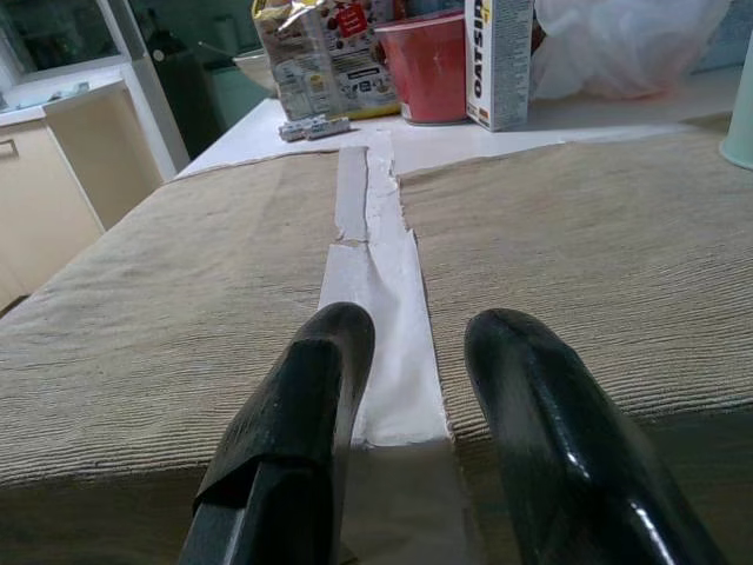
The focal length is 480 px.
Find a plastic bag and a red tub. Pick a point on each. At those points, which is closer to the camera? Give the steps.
Plastic bag: pixel (605, 47), depth ≈ 31.7 cm
Red tub: pixel (425, 47), depth ≈ 39.1 cm
Compare the depths: 31.7 < 39.1
Closer: plastic bag
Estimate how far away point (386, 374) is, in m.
0.161
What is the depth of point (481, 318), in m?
0.101
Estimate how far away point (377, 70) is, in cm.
47.6
